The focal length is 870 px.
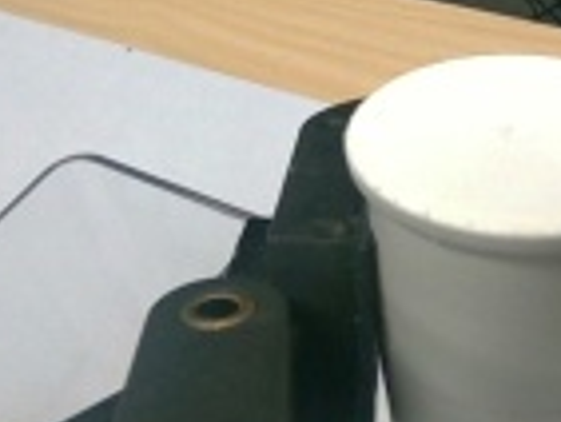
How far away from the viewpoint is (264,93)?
33.4 centimetres

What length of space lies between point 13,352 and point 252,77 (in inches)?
8.67

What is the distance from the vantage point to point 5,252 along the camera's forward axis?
0.547 feet

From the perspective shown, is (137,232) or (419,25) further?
(419,25)

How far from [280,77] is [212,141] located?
0.063 m

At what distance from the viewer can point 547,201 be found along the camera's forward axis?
71 millimetres

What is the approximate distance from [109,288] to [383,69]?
0.685 ft

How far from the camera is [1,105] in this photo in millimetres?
356

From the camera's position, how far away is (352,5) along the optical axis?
39.5 centimetres

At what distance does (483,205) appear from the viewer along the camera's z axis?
0.234ft

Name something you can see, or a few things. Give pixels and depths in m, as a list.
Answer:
- white cylinder (519, 340): 0.075 m

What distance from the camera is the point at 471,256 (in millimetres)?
71

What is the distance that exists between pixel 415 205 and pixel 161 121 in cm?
26.9

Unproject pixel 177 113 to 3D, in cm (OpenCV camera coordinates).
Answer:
(-3.8, -3.7, 33.4)

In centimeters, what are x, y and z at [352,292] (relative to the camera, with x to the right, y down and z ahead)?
(0.7, 0.7, 8.0)

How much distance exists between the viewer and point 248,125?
322mm
